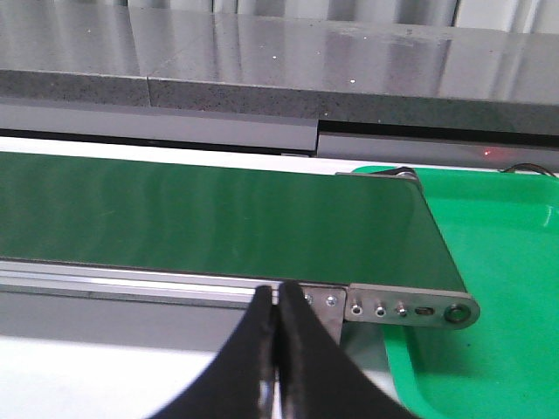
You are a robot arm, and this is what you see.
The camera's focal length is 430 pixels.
Operator: what depth is the point at (24, 323) at
(Unit: cm)
Robot: The camera is 31.4 cm from the point at (24, 323).
Operator: Next, the distance between the point at (232, 145) and the point at (374, 305). (Unit: cm)
Robot: Somewhere around 38.0 cm.
Operator: What is the depth value of the point at (179, 380) in cm?
Robot: I'd estimate 28.1 cm.
